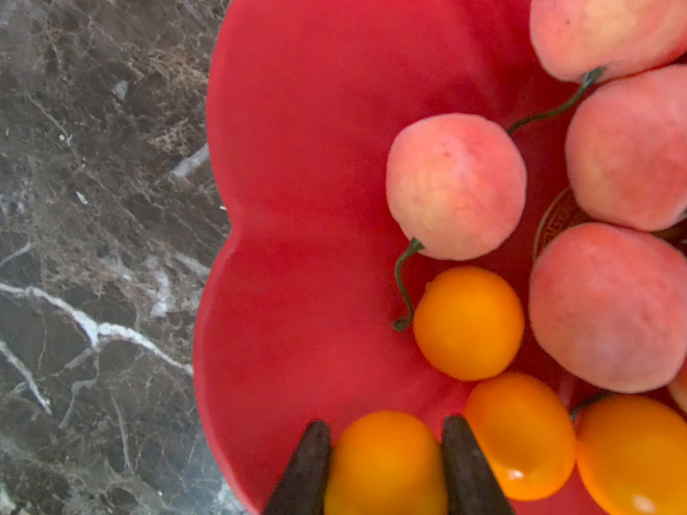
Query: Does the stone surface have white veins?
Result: Yes, it has white veins.
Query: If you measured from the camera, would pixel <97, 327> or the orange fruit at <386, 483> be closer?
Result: The orange fruit at <386, 483>
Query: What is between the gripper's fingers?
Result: A small round orange fruit
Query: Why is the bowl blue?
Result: It isn't blue; the bowl is red.
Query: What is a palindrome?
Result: A palindrome is a word or phrase that reads the same forwards and backwards.
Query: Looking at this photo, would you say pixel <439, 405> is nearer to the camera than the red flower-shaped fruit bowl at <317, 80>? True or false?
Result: False
